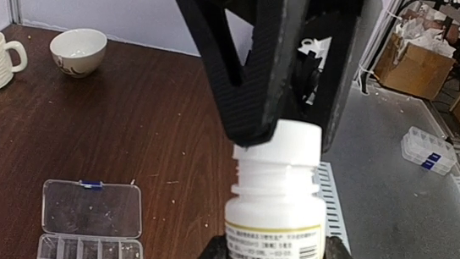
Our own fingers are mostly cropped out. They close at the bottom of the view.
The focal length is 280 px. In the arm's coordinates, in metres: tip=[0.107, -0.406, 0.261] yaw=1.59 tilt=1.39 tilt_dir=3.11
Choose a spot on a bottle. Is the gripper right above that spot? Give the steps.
Bottle: at (275, 219)
Going straight down, the gripper lands at: (275, 251)
Offset right in the picture ~ -0.008 m
Offset up in the picture ~ -0.004 m
Picture right, in the arm's axes = (cos(yaw), sin(yaw)) = (cos(1.59), sin(1.59)) = (-0.019, 1.000)
Picture up, in the arm's axes = (-sin(yaw), cos(yaw)) = (-1.000, -0.019)
Move = offset right * picture right + offset up * picture up = -0.008 * (-0.019, 1.000) + (-0.004) * (-1.000, -0.019) = (0.004, -0.008) m
New position = tip + move = (0.107, -0.406) + (0.004, -0.008) = (0.111, -0.414) m
Length of the move = sqrt(0.004**2 + (-0.008)**2) = 0.009 m
Lined up (within 0.02 m)? 0.009 < 0.02, so yes
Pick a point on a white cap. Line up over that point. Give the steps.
White cap: at (295, 143)
Going straight down, the gripper lands at: (275, 251)
Offset right in the picture ~ -0.006 m, after correcting for the viewing angle (in raw pixels, the point is right of the landing spot)
Offset up in the picture ~ 0.014 m
Picture right, in the arm's axes = (cos(yaw), sin(yaw)) = (cos(1.59), sin(1.59)) = (-0.019, 1.000)
Picture up, in the arm's axes = (-sin(yaw), cos(yaw)) = (-1.000, -0.019)
Move = offset right * picture right + offset up * picture up = -0.006 * (-0.019, 1.000) + 0.014 * (-1.000, -0.019) = (-0.014, -0.006) m
New position = tip + move = (0.107, -0.406) + (-0.014, -0.006) = (0.093, -0.412) m
Length of the move = sqrt((-0.014)**2 + (-0.006)**2) = 0.015 m
Lined up before the move (within 0.02 m)? 0.015 < 0.02, so yes
